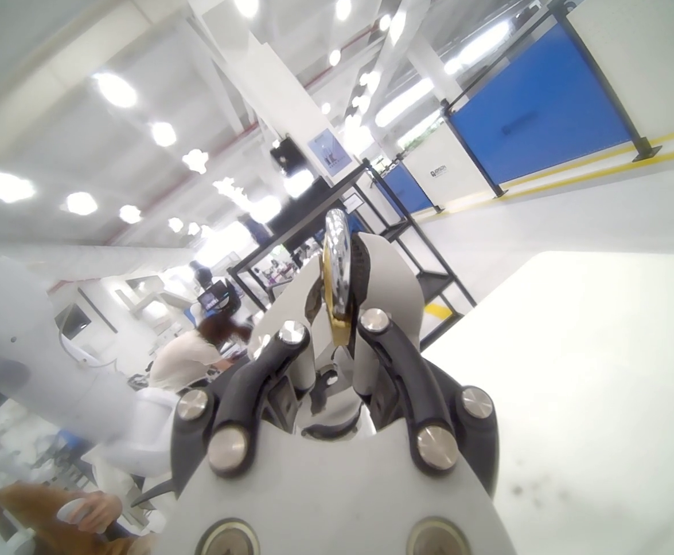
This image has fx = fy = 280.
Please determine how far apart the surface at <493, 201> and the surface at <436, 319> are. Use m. Approximately 1.95 m
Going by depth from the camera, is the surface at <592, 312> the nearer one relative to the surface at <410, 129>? Yes
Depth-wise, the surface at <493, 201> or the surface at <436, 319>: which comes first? The surface at <436, 319>
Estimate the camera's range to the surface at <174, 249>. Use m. Approximately 6.50 m
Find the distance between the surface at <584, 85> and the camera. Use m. Approximately 1.61 m
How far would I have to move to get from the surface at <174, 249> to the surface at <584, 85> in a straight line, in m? Approximately 7.38 m
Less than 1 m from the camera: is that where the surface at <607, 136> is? No
